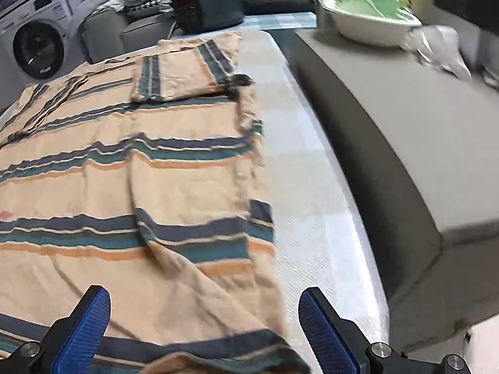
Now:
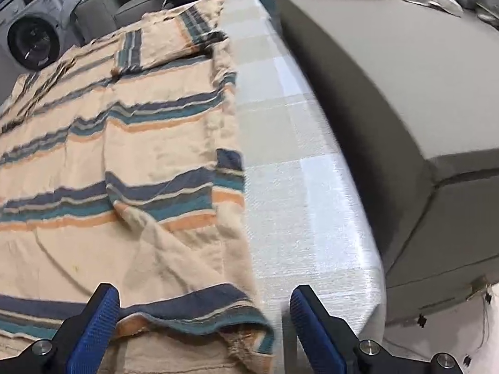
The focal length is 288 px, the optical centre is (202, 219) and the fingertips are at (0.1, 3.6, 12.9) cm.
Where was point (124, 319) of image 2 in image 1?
[164, 357]
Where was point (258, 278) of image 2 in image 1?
[289, 322]
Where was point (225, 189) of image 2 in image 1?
[259, 240]
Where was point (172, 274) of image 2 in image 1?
[213, 318]
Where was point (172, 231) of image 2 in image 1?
[208, 275]
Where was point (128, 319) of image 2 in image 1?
[169, 357]
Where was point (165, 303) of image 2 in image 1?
[203, 343]
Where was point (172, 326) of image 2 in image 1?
[213, 365]
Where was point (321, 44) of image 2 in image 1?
[342, 101]
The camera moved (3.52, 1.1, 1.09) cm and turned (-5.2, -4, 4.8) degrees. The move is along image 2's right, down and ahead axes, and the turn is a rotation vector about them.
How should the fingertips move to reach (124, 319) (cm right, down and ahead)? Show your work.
Same point in image 1: (164, 357)
Lens distortion: noticeable, but triangulation still works here
Without the rotation = (164, 357) rotated by (5.2, 4, -4.8) degrees = (195, 327)
Parallax in x = 195 - 124 = 71 px
Pixels from centre = 195 - 202 = -7 px
Depth = (focal length * move right - pixels from centre * move ahead) / parallax = (288 * 3.52 - (-7) * 1.09) / 71 = (1013.76 - (-7.63)) / 71 = 1021.39 / 71 = 14.4 cm
Right of the camera ~ -4.2 cm
Down from the camera ~ 5.4 cm
From the fingertips = (right, down, depth) - fingertips = (-4.2, 5.4, 14.4) - (0.1, 3.6, 12.9) = (-4.3, 1.8, 1.5) cm
Between the fingers? no
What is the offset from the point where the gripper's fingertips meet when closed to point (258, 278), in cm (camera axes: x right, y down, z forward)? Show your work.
Same point in image 1: (289, 322)
Lens distortion: too large to triangulate
Estimated depth ~ 14.0 cm
Right of the camera ~ 2.8 cm
Down from the camera ~ 3.0 cm
From the fingertips = (right, down, depth) - fingertips = (2.8, 3.0, 14.0) - (0.1, 3.6, 12.9) = (2.7, -0.6, 1.1) cm
Between the fingers? maybe
